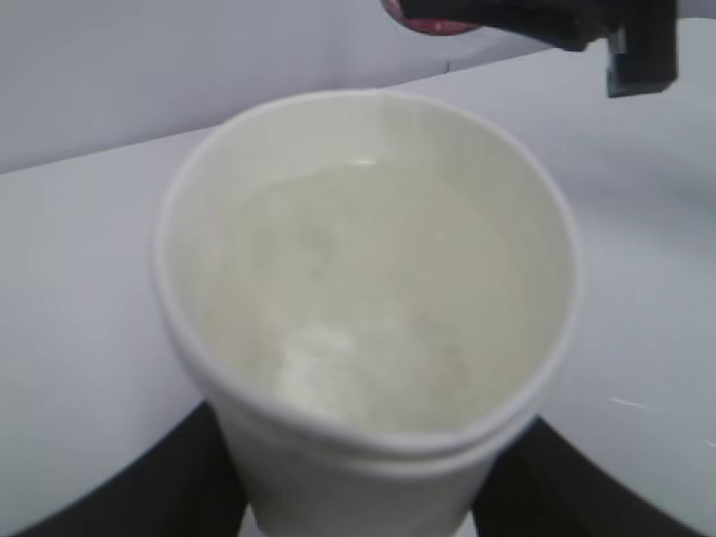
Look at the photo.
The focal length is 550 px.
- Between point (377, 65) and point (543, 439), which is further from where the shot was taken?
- point (377, 65)
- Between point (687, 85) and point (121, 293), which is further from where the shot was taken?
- point (687, 85)
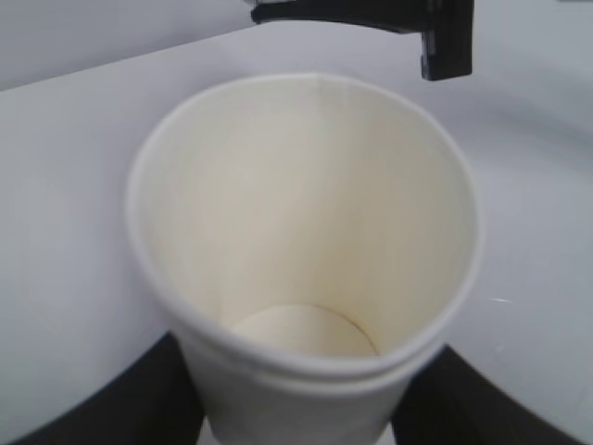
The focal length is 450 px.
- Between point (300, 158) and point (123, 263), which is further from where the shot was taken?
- point (123, 263)
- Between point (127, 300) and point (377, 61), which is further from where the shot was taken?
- point (377, 61)
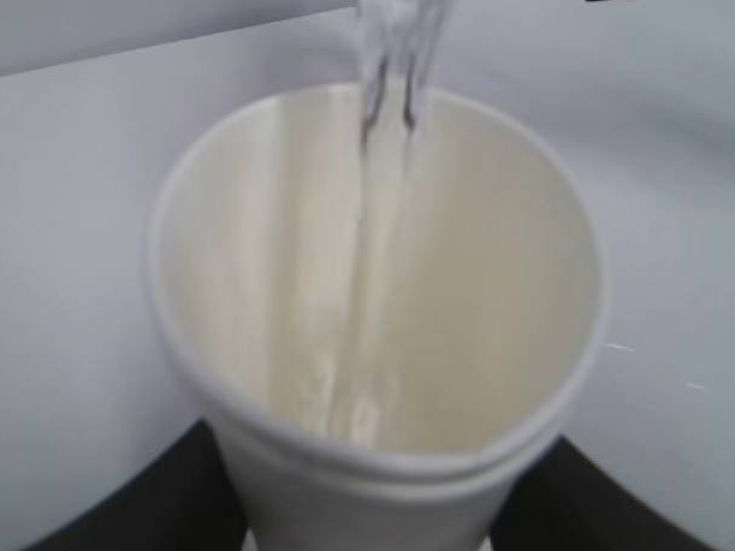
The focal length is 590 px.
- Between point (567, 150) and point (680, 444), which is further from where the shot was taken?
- point (567, 150)
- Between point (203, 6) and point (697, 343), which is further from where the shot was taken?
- point (203, 6)
